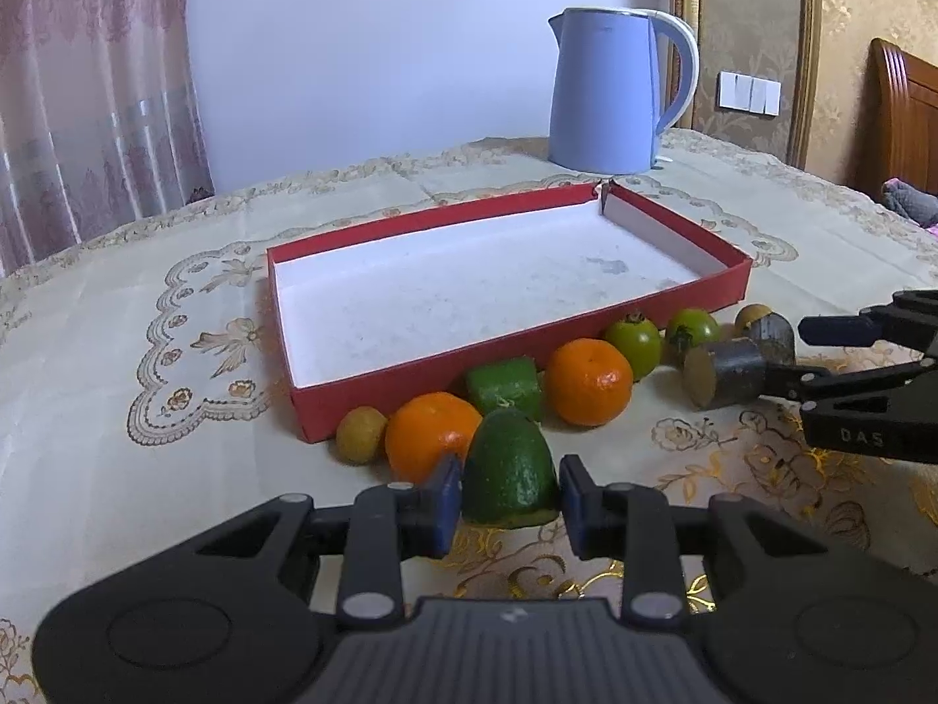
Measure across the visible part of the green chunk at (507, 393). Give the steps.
Physical size ≈ 3.3 cm
Opposite edges: (469, 400), (541, 387)
Size in the image = √((541 − 469)² + (400 − 387)²) = 73 px
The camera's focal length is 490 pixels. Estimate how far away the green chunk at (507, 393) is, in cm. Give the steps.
Distance = focal length × physical size ÷ size in the image = 490 × 3.3 ÷ 73 = 22.2 cm
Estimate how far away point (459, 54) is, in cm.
103.8
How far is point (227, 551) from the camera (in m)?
0.074
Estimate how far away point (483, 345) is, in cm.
23.5
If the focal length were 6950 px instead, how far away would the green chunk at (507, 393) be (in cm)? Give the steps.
Distance = focal length × physical size ÷ size in the image = 6950 × 3.3 ÷ 73 = 314.2 cm
